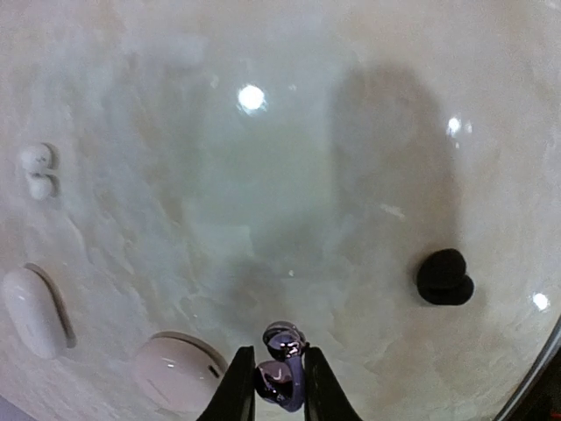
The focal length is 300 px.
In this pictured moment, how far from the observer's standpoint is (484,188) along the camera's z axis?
9.7 cm

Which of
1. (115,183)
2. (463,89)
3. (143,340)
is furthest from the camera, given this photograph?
(143,340)

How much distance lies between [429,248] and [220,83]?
100 millimetres

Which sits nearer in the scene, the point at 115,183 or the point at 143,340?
the point at 115,183

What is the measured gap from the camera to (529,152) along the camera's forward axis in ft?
0.294

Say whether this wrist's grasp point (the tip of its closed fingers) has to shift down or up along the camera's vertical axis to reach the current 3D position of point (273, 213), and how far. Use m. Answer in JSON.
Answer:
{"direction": "up", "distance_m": 0.050}

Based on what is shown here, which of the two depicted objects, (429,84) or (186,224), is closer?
(429,84)

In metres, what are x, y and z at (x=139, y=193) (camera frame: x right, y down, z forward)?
(-0.057, -0.005, 0.115)

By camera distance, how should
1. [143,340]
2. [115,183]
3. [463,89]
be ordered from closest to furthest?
1. [463,89]
2. [115,183]
3. [143,340]

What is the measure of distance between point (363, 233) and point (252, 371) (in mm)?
63

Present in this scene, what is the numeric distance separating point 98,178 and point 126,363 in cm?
11.8

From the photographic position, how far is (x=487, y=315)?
0.372 feet

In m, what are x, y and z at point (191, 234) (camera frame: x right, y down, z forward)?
(-0.035, 0.011, 0.117)

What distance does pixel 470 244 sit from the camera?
0.342 feet

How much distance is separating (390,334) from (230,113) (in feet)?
0.380

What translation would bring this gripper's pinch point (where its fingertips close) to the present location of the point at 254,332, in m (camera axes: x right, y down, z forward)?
(-0.011, 0.006, 0.037)

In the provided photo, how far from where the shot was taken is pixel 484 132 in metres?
0.091

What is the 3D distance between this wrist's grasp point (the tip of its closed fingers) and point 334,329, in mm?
40

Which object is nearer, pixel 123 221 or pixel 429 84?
pixel 429 84

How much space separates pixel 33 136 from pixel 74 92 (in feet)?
0.125

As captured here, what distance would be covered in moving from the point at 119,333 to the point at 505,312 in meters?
0.207

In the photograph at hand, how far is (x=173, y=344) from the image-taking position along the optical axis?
129mm

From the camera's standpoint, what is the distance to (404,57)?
0.087 metres

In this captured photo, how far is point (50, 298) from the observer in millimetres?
137

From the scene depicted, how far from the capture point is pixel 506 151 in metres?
0.091

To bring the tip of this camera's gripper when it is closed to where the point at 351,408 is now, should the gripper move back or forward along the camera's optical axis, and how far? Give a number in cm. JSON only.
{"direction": "back", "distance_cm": 3.1}

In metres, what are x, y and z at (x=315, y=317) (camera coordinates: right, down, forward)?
(0.016, 0.048, 0.123)
